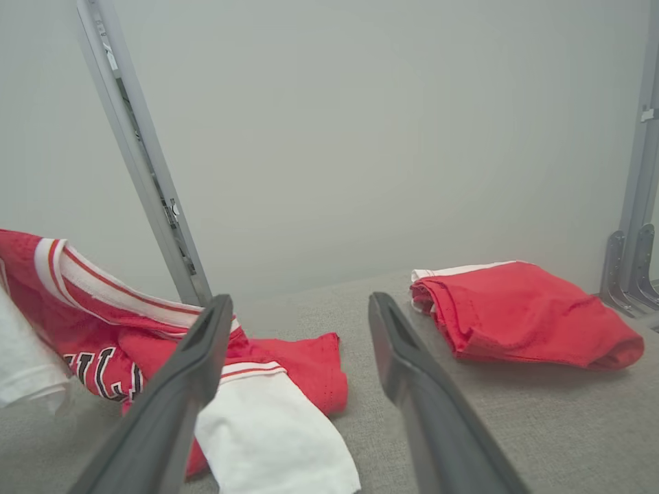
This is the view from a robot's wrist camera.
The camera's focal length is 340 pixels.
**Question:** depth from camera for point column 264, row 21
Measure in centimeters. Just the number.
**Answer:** 60.9

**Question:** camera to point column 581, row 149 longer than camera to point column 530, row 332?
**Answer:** yes

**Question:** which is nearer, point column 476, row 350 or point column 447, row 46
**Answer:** point column 476, row 350

